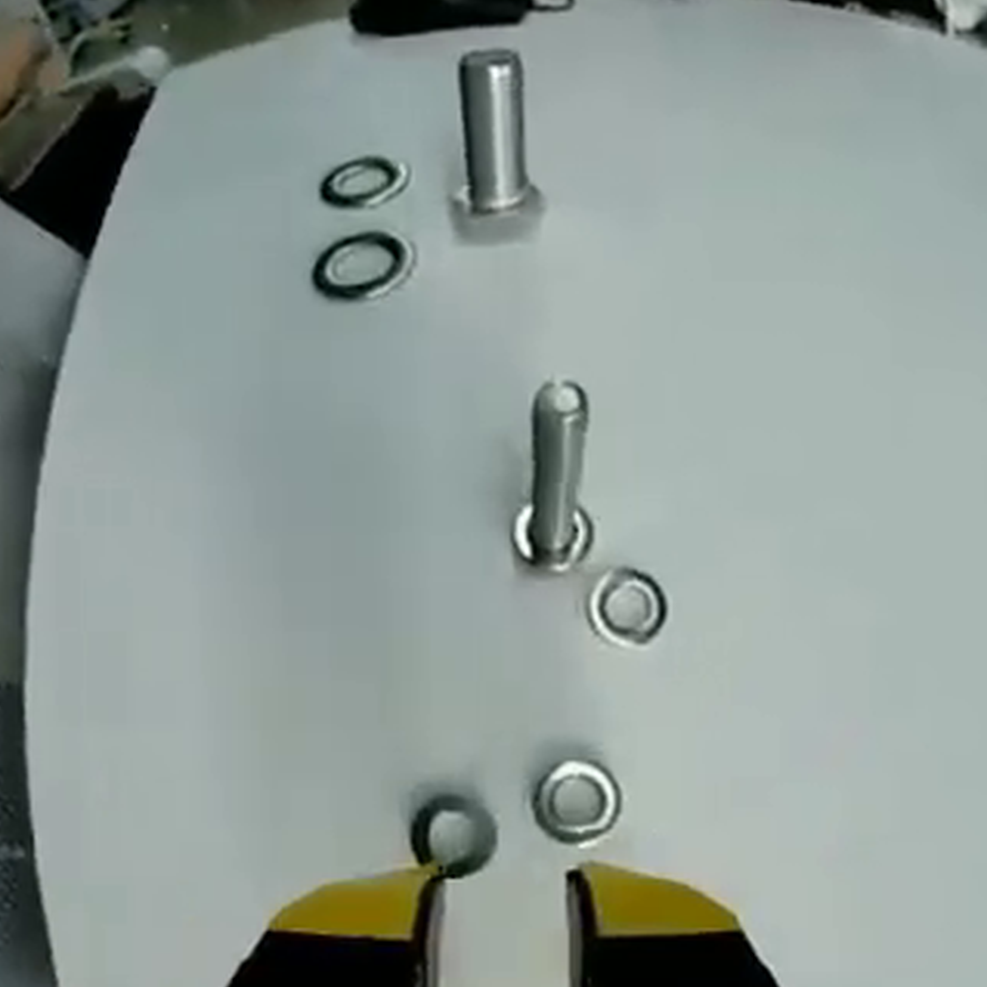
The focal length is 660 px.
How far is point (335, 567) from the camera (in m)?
0.164
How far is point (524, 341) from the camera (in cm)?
18.6
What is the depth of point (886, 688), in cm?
14.1
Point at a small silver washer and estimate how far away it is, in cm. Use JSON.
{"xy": [570, 775], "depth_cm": 14.1}
